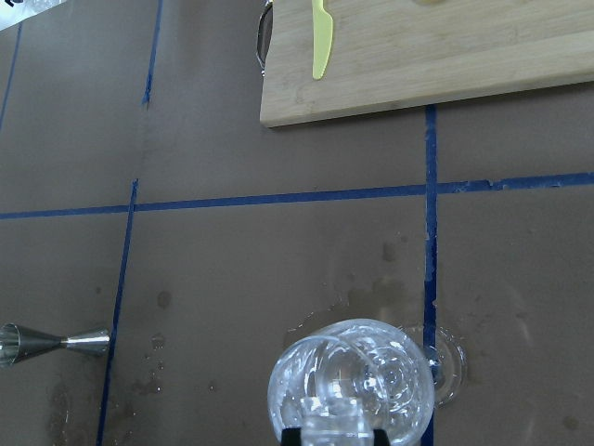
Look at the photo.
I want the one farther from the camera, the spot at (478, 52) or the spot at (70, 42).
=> the spot at (70, 42)
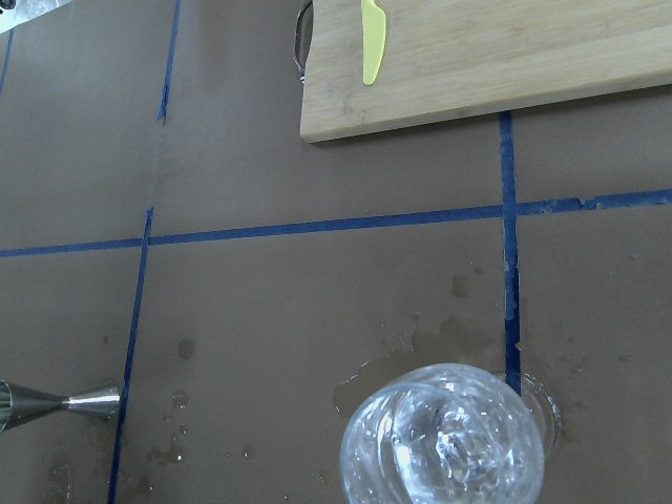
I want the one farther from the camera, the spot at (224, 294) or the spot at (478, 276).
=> the spot at (224, 294)
